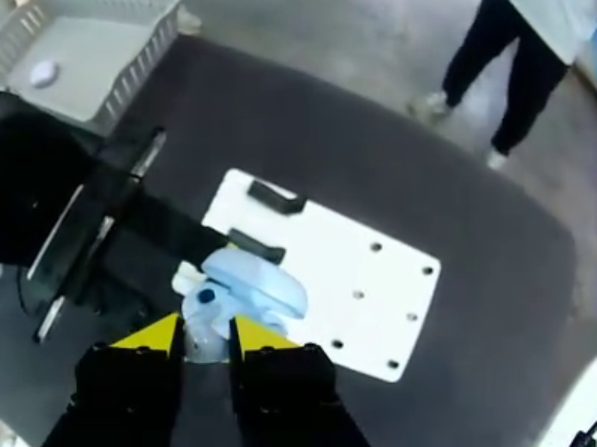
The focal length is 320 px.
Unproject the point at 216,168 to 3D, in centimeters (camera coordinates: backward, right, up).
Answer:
(-36.9, -9.7, 6.6)

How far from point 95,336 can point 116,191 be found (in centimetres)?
26.9

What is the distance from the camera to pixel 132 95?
35.8 cm

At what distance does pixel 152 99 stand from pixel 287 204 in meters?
0.236

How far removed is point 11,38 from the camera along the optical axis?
31.4cm

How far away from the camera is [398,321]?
35.8cm

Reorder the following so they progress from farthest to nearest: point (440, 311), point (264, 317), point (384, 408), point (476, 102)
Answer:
1. point (476, 102)
2. point (440, 311)
3. point (384, 408)
4. point (264, 317)

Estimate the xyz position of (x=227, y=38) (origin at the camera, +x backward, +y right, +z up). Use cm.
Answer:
(-128.5, -29.3, 87.0)

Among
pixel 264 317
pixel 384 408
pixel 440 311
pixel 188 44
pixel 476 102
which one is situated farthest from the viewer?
pixel 476 102

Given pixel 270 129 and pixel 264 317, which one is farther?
pixel 270 129

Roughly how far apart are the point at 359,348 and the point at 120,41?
563 millimetres

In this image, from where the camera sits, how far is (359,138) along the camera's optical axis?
410 millimetres

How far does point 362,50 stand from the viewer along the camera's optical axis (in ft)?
4.532

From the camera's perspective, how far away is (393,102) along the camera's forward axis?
4.360 ft

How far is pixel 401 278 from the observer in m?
0.370

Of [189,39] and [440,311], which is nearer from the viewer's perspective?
[440,311]

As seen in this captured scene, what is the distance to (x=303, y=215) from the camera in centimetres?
36.9

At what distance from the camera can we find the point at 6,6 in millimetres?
393

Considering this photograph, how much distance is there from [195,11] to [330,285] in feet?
5.202

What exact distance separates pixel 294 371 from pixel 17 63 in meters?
0.658

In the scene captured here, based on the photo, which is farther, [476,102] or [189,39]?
[476,102]

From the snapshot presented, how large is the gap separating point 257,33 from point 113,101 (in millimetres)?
1249

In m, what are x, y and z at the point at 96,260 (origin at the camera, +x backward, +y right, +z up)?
(-0.127, -0.093, -0.019)
